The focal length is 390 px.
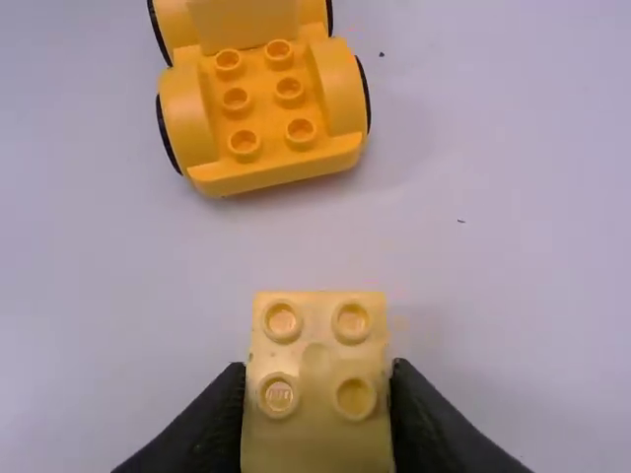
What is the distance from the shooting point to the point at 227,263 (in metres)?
0.118

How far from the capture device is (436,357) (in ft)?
0.347

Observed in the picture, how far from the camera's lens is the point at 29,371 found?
4.20 inches

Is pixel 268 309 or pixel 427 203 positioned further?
pixel 427 203

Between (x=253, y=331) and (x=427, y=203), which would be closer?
(x=253, y=331)

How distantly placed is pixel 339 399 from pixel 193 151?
75mm

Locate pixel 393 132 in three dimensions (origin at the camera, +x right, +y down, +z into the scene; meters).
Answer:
(0.027, -0.038, 0.136)

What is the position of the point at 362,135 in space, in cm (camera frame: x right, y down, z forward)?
(1.3, -3.1, 11.2)

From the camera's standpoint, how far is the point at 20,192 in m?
0.130

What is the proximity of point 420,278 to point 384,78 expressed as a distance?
0.079 meters

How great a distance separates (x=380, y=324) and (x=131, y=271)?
0.077 meters

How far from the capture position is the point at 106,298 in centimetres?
11.4

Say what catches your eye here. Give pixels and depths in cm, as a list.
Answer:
- small yellow block (317,345): 8.8 cm

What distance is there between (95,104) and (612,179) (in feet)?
0.606

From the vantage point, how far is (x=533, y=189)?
0.412 feet

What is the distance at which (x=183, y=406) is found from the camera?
102 millimetres

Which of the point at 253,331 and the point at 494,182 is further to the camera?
the point at 494,182

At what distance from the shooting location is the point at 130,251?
12.0cm
